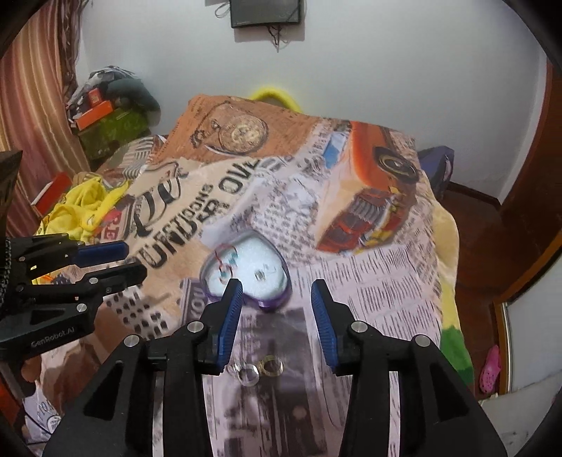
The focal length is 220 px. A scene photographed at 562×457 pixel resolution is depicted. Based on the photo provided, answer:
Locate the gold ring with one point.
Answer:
(271, 366)

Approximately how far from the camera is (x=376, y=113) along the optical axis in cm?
107.8

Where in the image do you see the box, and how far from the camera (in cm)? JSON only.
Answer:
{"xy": [246, 271], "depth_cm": 24.2}

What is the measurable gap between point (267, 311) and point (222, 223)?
0.439 feet

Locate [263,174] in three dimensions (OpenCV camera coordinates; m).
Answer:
(-0.017, -0.095, 0.343)

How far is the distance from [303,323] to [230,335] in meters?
0.158

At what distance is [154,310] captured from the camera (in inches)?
8.24

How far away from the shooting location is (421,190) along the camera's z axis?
423mm

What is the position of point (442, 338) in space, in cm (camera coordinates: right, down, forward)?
(20.7, 13.0, 18.4)

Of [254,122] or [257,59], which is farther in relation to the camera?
[257,59]

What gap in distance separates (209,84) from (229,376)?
152.9 cm

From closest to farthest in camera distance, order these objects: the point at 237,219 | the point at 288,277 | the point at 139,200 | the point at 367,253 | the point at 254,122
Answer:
the point at 288,277
the point at 367,253
the point at 237,219
the point at 139,200
the point at 254,122

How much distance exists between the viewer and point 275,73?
3.412ft

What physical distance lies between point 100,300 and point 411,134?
156.7 cm

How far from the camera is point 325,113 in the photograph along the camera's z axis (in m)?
1.173

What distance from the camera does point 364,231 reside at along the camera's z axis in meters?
0.308

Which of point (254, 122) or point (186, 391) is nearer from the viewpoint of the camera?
point (186, 391)

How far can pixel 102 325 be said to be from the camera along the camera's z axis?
168 mm

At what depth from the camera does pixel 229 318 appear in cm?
8.6
